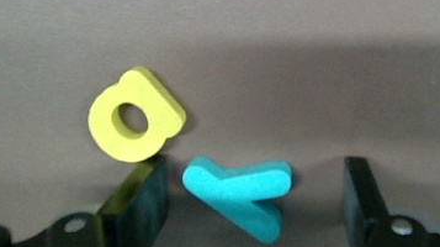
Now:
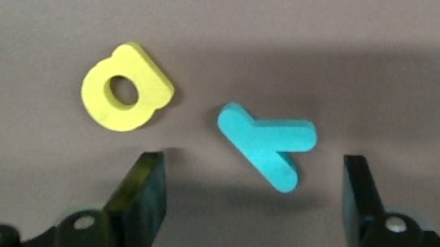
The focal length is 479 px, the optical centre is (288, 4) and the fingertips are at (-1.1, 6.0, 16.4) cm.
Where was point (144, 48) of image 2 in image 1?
[153, 72]
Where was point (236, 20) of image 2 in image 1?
[248, 35]
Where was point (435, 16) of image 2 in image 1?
out of view
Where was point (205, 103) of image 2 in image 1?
[218, 126]
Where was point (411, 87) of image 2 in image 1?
[436, 93]
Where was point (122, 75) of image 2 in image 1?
[131, 103]
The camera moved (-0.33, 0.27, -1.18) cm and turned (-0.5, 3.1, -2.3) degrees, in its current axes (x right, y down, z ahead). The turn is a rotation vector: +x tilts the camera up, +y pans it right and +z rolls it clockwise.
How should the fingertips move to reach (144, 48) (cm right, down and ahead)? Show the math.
In image 1: (153, 72)
Lens distortion: small
Without the rotation = (153, 72) rotated by (0.5, -3.1, 2.3) degrees = (122, 63)
Parallax in x = 122 - 144 = -22 px
Pixels from centre = 122 - 288 = -166 px
Depth = (focal length · move right - pixels from centre · move ahead) / parallax = (479 · (-0.33) - (-166) · (-1.18)) / (-22) = (-158.07 - 195.88) / (-22) = -353.95 / (-22) = 16.1 cm
Right of the camera = (x - centre x) · depth / focal length = (144 - 288) · 16.1 / 479 = -4.8 cm
Down from the camera = (y - centre y) · depth / focal length = (48 - 4) · 16.1 / 479 = 1.5 cm
Offset = (right, down, depth) - fingertips = (-4.8, 1.5, 16.1) - (-1.1, 6.0, 16.4) = (-3.7, -4.5, -0.3) cm
Is that point where the fingertips would close? no
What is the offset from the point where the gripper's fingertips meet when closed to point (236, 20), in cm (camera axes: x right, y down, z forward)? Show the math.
In image 1: (248, 35)
Lens distortion: small
Without the rotation = (248, 35) rotated by (0.5, -3.1, 2.3) degrees = (221, 29)
Parallax in x = 221 - 236 = -15 px
Pixels from centre = 221 - 288 = -67 px
Depth = (focal length · move right - pixels from centre · move ahead) / parallax = (479 · (-0.33) - (-67) · (-1.18)) / (-15) = (-158.07 - 79.06) / (-15) = -237.13 / (-15) = 15.8 cm
Right of the camera = (x - centre x) · depth / focal length = (236 - 288) · 15.8 / 479 = -1.7 cm
Down from the camera = (y - centre y) · depth / focal length = (20 - 4) · 15.8 / 479 = 0.5 cm
Offset = (right, down, depth) - fingertips = (-1.7, 0.5, 15.8) - (-1.1, 6.0, 16.4) = (-0.6, -5.5, -0.6) cm
Is that point where the fingertips would close? no
